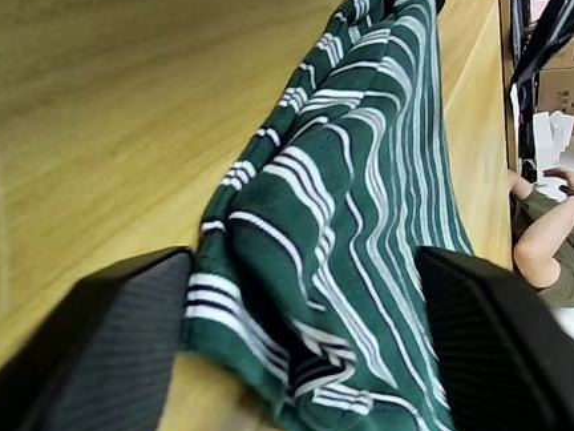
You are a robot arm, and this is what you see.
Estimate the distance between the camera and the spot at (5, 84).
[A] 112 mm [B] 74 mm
B
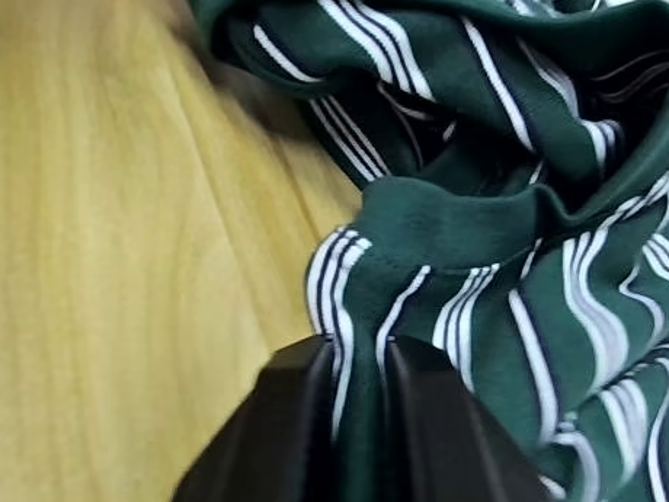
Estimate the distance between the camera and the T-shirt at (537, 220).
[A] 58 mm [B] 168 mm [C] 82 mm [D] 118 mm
D
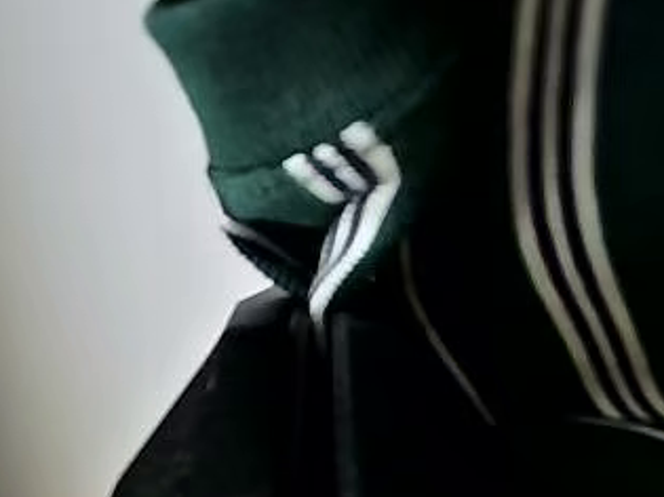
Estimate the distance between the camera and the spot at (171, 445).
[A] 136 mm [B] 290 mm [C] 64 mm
C
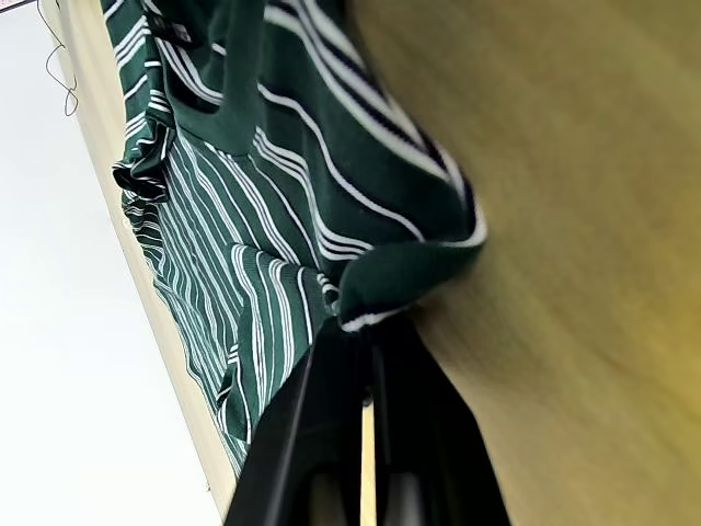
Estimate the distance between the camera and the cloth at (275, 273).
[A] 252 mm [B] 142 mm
B
